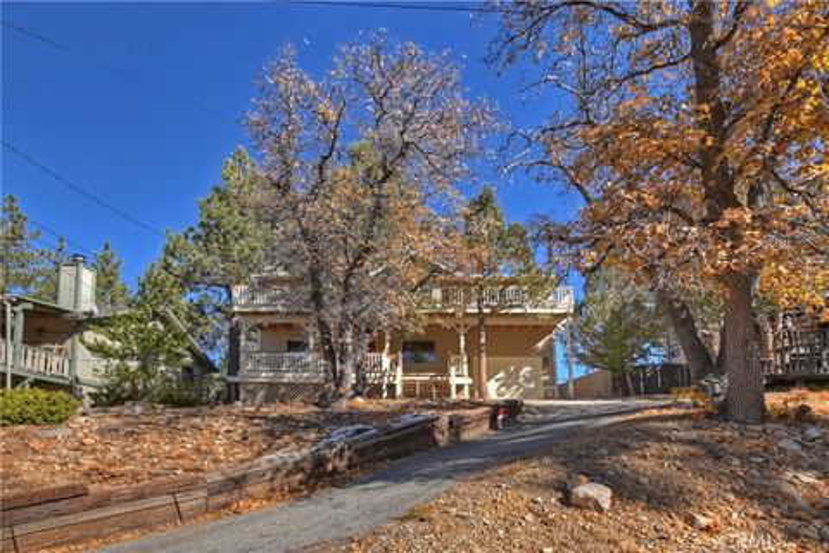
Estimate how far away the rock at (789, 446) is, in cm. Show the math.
Opposite edges: (778, 442), (802, 450)
True size ≈ 27.8 cm
Apparent size = sqrt((802 - 778)^2 + (450 - 442)^2) = 25 px
Focal length ≈ 710 px
Depth = focal length * true size / apparent size = 710 * 27.8 / 25 = 789.5 cm
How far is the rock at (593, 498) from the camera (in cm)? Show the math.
Opposite edges: (569, 491), (611, 499)
True size ≈ 37.2 cm
Apparent size = sqrt((611 - 569)^2 + (499 - 491)^2) = 43 px
Depth = focal length * true size / apparent size = 710 * 37.2 / 43 = 614.2 cm
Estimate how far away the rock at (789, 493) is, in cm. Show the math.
Opposite edges: (776, 479), (805, 508)
True size ≈ 38.6 cm
Apparent size = sqrt((805 - 776)^2 + (508 - 479)^2) = 41 px
Depth = focal length * true size / apparent size = 710 * 38.6 / 41 = 668.4 cm
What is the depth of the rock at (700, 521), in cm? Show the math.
Opposite edges: (687, 517), (714, 526)
True size ≈ 23.4 cm
Apparent size = sqrt((714 - 687)^2 + (526 - 517)^2) = 28 px
Depth = focal length * true size / apparent size = 710 * 23.4 / 28 = 593.4 cm
